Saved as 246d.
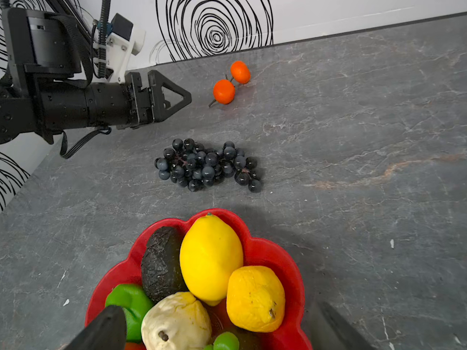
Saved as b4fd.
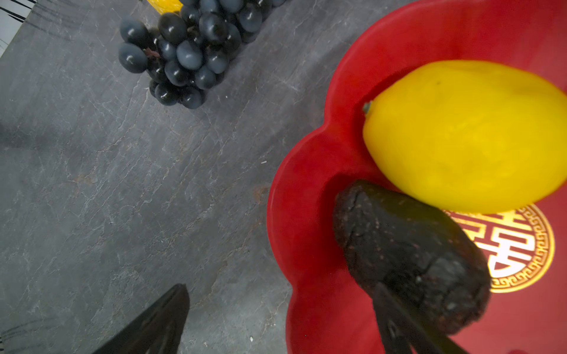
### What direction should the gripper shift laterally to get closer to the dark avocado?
right

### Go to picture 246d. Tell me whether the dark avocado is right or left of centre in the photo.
left

